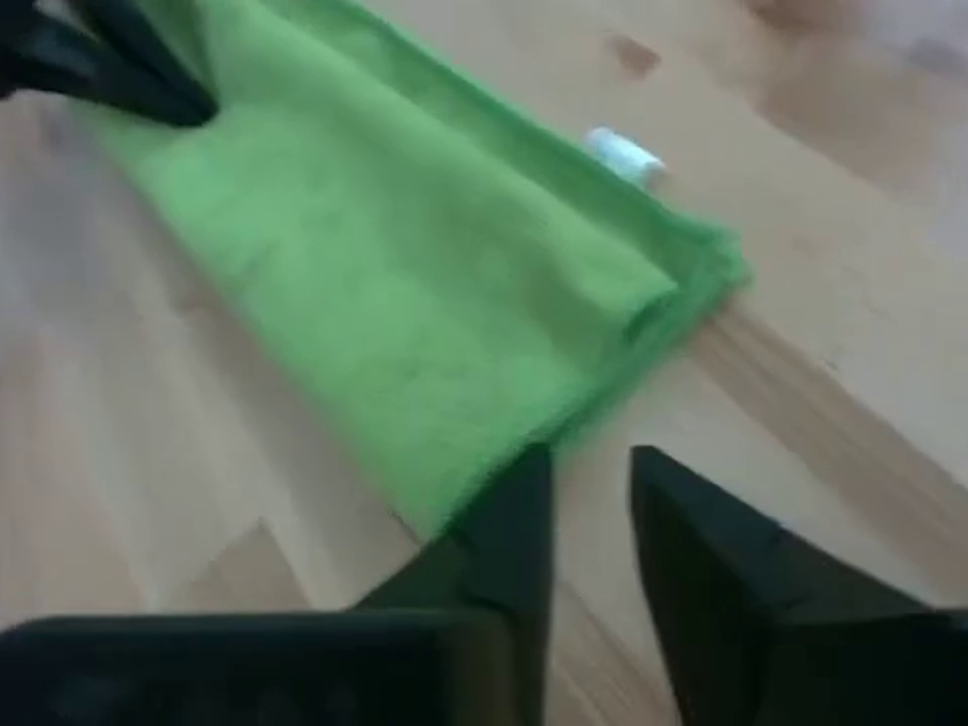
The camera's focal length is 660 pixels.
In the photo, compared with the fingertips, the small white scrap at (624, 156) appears higher.
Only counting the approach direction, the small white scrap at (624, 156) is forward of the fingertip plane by 10.1 centimeters.
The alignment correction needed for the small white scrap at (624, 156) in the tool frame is 1.1 centimeters to the right and 4.5 centimeters up.
